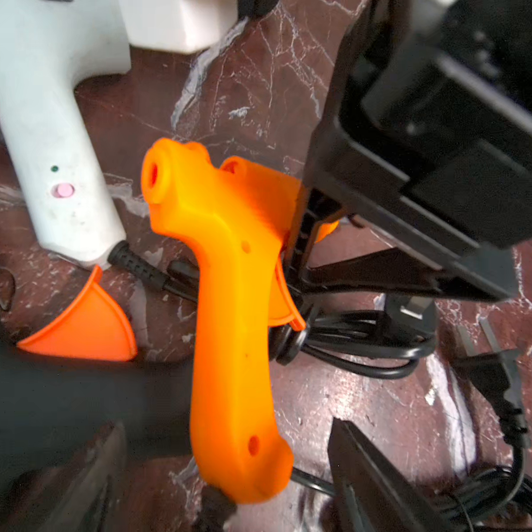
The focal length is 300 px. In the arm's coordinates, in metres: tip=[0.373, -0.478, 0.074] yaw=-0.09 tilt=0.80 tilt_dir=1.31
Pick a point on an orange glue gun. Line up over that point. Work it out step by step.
Orange glue gun: at (229, 276)
Where the gripper would land: (227, 433)
Error right in the picture ~ -0.002 m
Error up in the picture ~ 0.043 m
Picture right, in the arm's axes = (cos(yaw), sin(yaw)) = (cos(-0.09), sin(-0.09)) = (0.996, -0.090)
Picture up, in the arm's axes = (-sin(yaw), cos(yaw)) = (0.090, 0.996)
Move = error right * picture right + error up * picture up = -0.002 * (0.996, -0.090) + 0.043 * (0.090, 0.996) = (0.002, 0.043) m
New position = tip + move = (0.373, -0.478) + (0.002, 0.043) = (0.375, -0.435) m
Length of the move = sqrt(0.002**2 + 0.043**2) = 0.043 m
Lined up before the move (within 0.02 m)? 0.043 >= 0.02, so no
